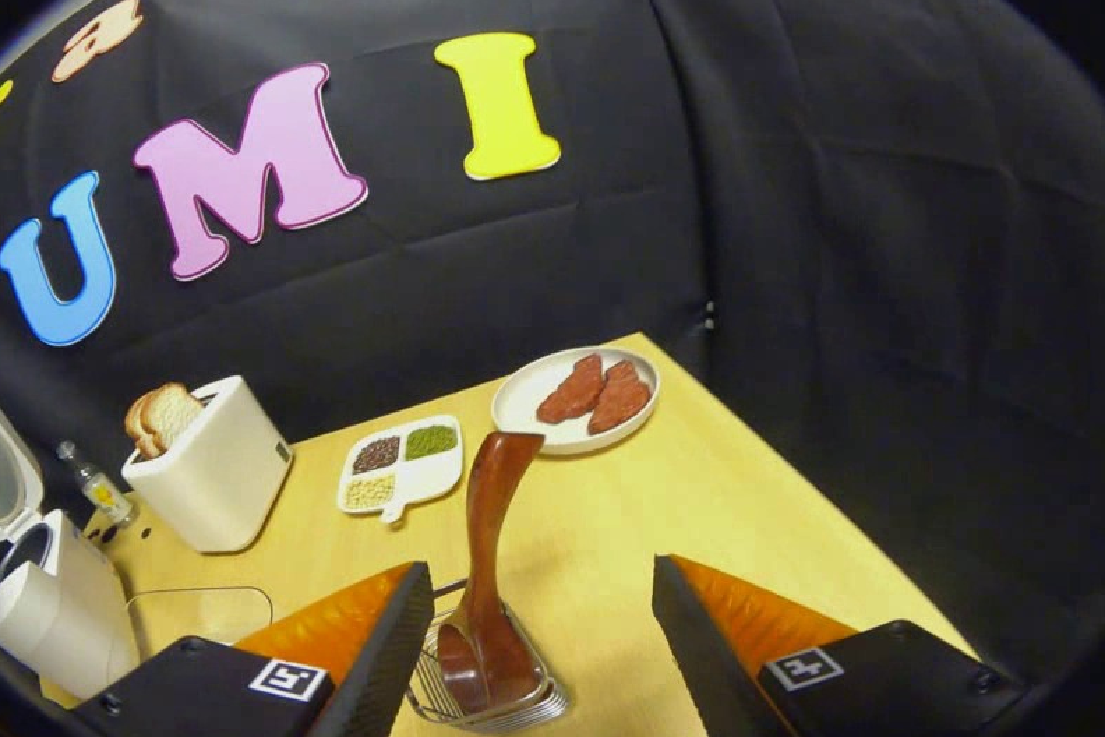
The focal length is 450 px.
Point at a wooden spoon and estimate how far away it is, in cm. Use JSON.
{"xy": [484, 658], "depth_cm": 18.3}
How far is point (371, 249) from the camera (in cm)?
63.5
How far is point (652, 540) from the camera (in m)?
0.319
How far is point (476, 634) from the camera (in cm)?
19.3
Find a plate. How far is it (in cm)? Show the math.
Position in the image: (540, 376)
Edge pixels: (492, 418), (659, 384)
Size in the image = √((659 - 492)² + (418 - 384)²) = 170 px
True size ≈ 19.6 cm
Distance from the camera = focal length × true size / size in the image = 450 × 19.6 / 170 = 51.9 cm
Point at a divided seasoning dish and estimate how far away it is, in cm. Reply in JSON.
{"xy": [403, 462], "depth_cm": 48.9}
